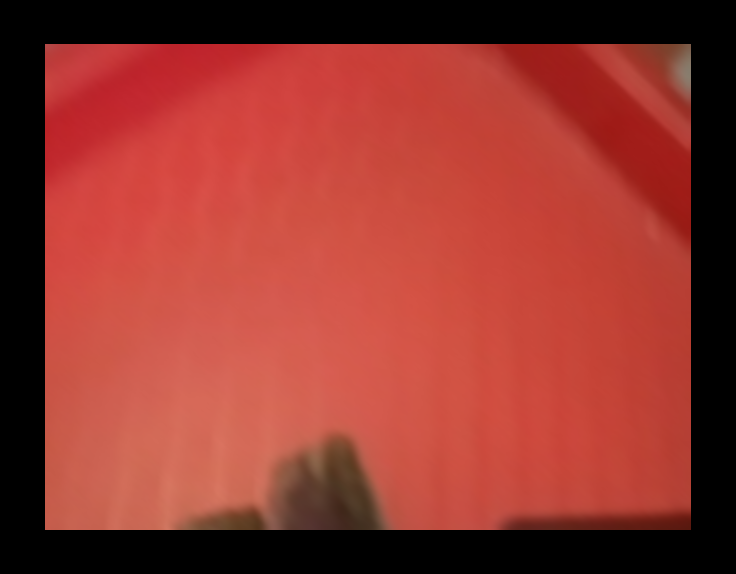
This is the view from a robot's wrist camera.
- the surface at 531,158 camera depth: 17 cm
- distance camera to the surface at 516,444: 14 cm
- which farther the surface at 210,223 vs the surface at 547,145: the surface at 547,145
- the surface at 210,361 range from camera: 14 cm
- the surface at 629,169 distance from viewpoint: 17 cm
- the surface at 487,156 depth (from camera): 17 cm
